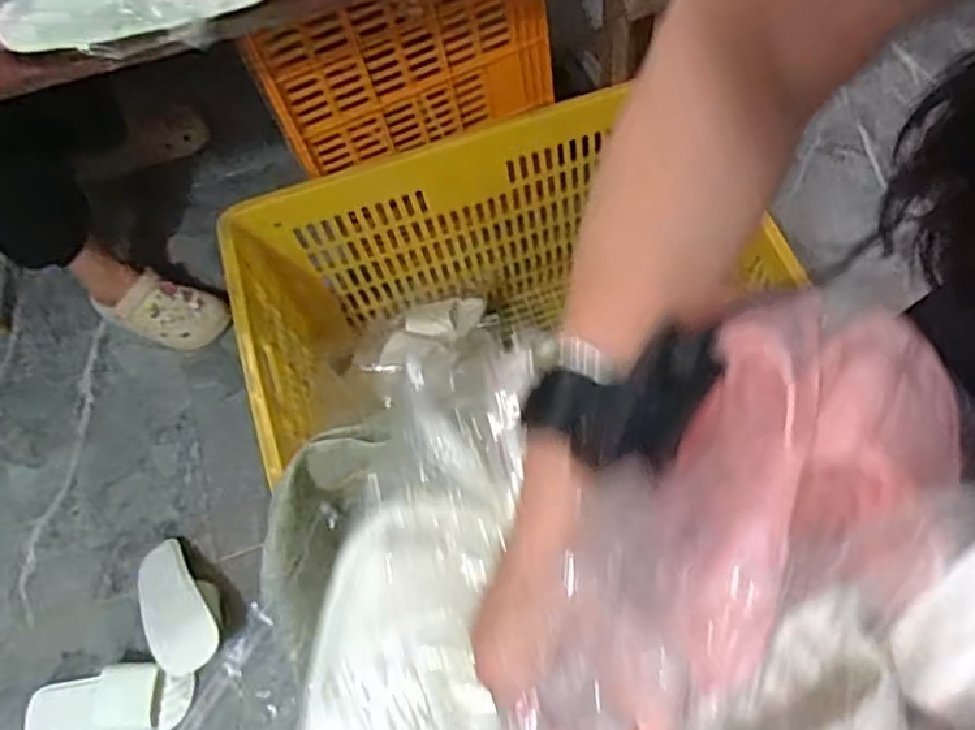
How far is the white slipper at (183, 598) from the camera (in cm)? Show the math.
Edge pixels: (167, 538), (190, 675)
Physical span parallel to the image plane ≈ 21.1 cm
Span in pixels = √((190 - 167)² + (675 - 538)²) = 139 px
Focal length ≈ 750 px
Distance = focal length · physical span / span in pixels = 750 · 21.1 / 139 = 113.8 cm
